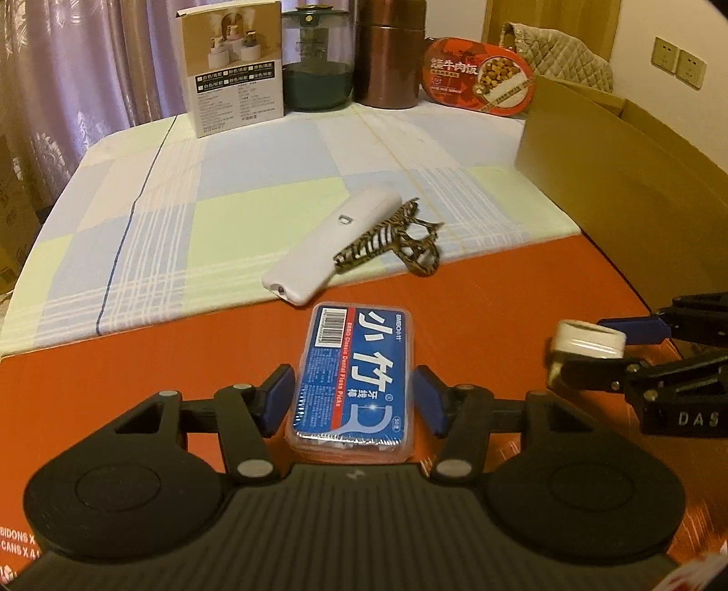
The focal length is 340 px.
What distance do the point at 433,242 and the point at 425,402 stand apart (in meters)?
0.161

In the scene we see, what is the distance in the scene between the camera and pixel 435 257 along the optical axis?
0.260 metres

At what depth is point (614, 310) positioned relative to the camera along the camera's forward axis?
0.766 feet

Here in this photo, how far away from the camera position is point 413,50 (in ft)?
1.412

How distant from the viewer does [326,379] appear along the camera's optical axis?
13.8cm

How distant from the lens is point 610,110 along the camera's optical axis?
33.2 centimetres

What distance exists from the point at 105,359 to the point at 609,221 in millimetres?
446

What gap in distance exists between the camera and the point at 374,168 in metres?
0.351

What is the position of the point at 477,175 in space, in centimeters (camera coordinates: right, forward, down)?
(14.0, 35.8, -13.1)

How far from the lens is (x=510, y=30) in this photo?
497 mm

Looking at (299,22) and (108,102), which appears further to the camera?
(108,102)

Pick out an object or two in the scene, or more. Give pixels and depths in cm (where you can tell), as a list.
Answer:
- white product carton [235,68]: 35.7 cm
- big open cardboard box [628,191]: 22.7 cm
- glass jar [319,59]
- blue dental floss pick box [353,380]: 13.8 cm
- brown canister [391,55]: 42.7 cm
- red food tub [482,77]: 48.0 cm

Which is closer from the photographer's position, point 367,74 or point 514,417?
point 514,417

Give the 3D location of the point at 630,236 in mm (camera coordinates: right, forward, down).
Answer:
(258, 239, -50)

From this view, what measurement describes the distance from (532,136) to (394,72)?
245 millimetres

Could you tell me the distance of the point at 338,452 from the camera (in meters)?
0.122

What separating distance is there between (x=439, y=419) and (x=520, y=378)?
12.0cm

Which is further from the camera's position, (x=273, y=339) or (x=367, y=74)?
(x=367, y=74)
